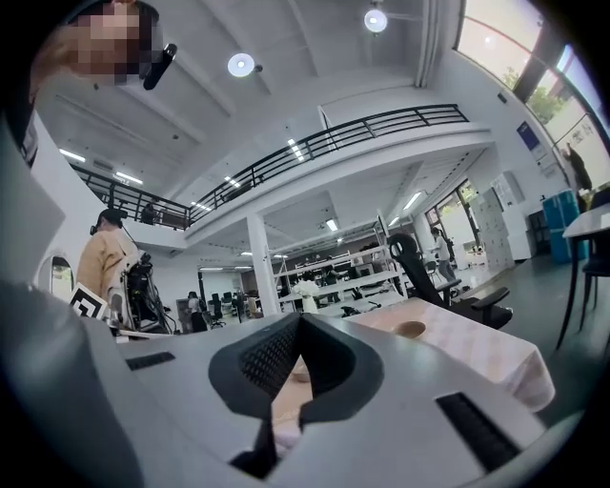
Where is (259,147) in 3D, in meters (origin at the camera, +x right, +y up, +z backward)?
(-1.623, 3.477, -4.598)

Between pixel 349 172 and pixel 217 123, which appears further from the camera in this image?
pixel 217 123

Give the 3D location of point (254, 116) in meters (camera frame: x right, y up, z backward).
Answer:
(-1.460, 3.733, -3.357)

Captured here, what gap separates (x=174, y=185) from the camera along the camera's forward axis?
14.289ft

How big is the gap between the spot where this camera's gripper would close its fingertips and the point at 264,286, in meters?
2.360

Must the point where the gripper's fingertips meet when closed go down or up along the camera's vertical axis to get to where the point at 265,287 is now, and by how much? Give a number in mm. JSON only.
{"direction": "down", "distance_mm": 694}

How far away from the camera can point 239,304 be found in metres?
3.136

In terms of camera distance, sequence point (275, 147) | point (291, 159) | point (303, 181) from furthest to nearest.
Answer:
point (275, 147)
point (291, 159)
point (303, 181)

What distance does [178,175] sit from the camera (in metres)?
4.283

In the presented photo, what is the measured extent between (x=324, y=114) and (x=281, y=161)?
6.472 ft

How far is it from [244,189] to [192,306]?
3.860 meters

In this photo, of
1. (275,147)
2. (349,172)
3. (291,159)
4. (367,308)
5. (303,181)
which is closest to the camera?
(367,308)

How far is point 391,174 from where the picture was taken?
261.0 centimetres

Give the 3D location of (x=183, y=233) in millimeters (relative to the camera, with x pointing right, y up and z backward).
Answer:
(-3372, 224, -3334)

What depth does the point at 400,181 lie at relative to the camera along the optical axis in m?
2.902

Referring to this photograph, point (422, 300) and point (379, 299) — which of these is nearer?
point (422, 300)

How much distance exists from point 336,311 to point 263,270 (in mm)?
1380

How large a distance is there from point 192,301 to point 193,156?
5.023 meters

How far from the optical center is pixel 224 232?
10.145ft

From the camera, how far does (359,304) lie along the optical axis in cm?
203.9

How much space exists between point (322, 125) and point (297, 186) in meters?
3.195

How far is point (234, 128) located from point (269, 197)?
3.312m

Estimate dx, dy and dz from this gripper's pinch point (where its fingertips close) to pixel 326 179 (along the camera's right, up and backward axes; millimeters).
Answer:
(365, 1050, -2071)

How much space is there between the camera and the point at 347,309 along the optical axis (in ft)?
5.844

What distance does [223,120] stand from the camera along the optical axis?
347.5cm

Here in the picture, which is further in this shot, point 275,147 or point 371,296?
point 275,147

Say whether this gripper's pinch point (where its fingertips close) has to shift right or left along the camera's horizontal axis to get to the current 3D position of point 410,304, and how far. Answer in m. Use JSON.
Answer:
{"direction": "right", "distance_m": 0.544}
